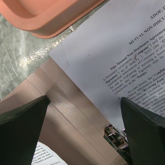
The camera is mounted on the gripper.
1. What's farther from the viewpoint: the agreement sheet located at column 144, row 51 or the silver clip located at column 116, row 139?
the silver clip
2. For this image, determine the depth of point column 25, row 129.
approximately 10.1 cm
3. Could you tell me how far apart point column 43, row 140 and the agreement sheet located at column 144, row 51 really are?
approximately 15.9 cm
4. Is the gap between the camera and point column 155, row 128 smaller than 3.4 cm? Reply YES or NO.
NO
